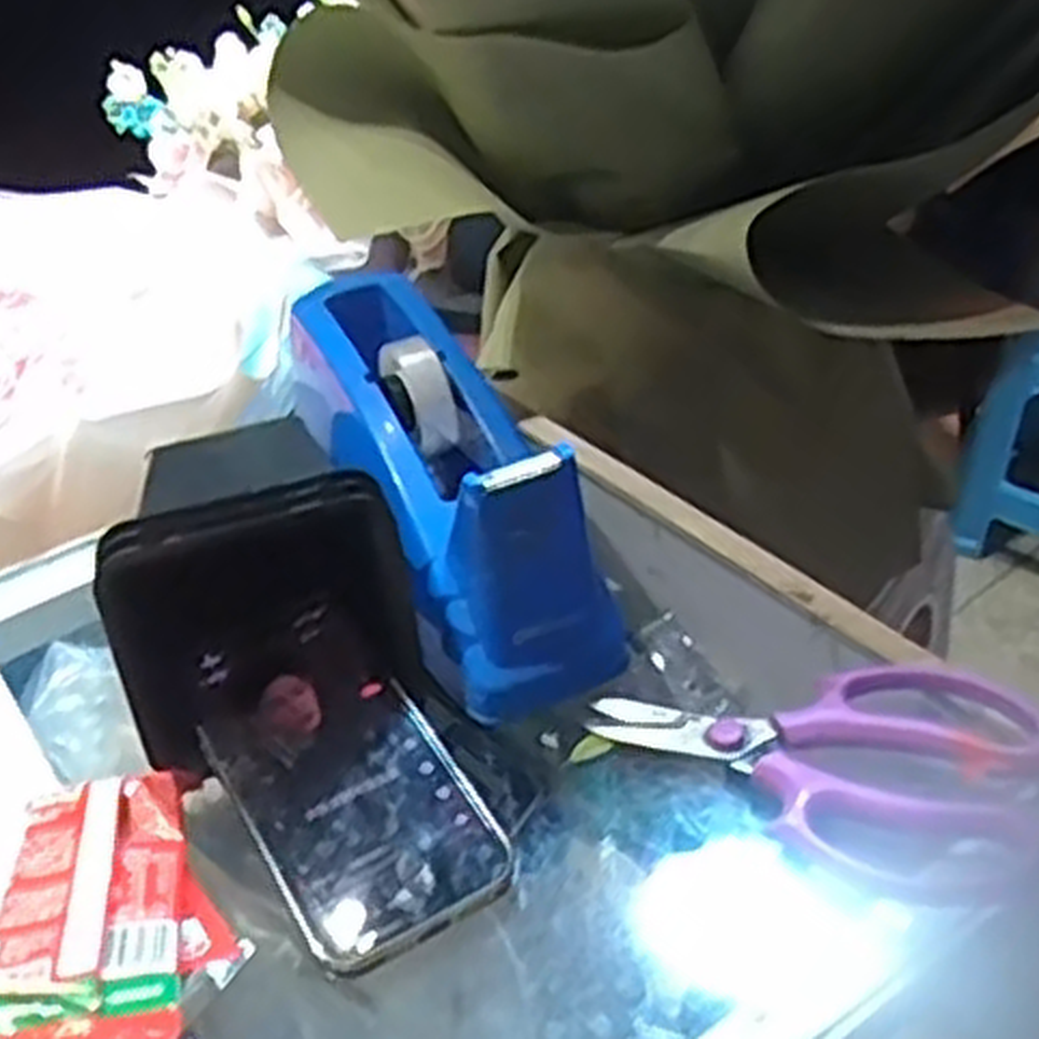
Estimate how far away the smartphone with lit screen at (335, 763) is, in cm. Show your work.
Endpoints: (251, 625), (429, 936)
True span: about 12.8 cm
Span in pixels = sqrt((429 - 251)^2 + (936 - 625)^2) = 358 px
Focal length: about 1220 px
Depth = focal length * true span / span in pixels = 1220 * 12.8 / 358 = 43.6 cm
